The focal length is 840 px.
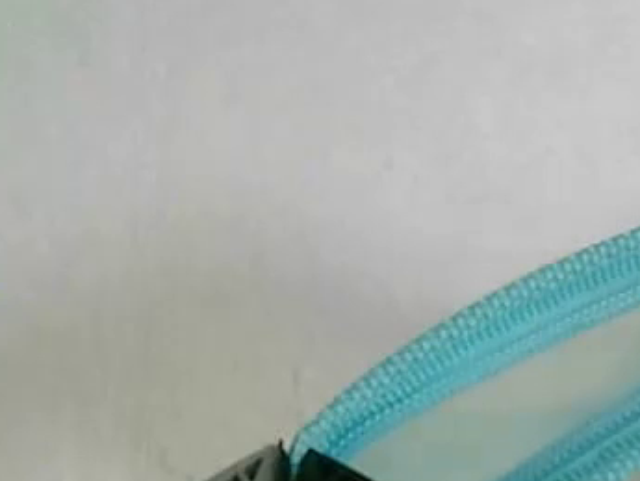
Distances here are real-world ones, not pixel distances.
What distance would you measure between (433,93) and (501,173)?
0.162ft

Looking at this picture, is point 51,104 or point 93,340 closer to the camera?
point 93,340

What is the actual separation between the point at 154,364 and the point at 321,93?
143mm

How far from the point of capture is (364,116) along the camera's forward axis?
37.9 cm

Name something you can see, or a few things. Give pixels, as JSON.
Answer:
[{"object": "pouch", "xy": [614, 368]}]

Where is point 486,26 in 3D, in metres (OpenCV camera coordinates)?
(0.078, -0.099, 0.397)

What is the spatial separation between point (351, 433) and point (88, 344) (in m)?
0.228

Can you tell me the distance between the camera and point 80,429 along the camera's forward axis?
0.324 meters

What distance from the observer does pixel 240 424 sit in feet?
1.061

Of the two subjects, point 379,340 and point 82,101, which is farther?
point 82,101

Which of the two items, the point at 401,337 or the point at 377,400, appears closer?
the point at 377,400

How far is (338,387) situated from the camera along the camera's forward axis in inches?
12.93

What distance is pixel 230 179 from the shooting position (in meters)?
0.368

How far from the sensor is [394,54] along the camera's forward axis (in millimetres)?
392

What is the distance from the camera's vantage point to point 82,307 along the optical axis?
13.60 inches

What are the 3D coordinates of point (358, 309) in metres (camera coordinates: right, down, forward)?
(0.016, 0.028, 0.342)

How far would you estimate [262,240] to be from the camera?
0.356 metres
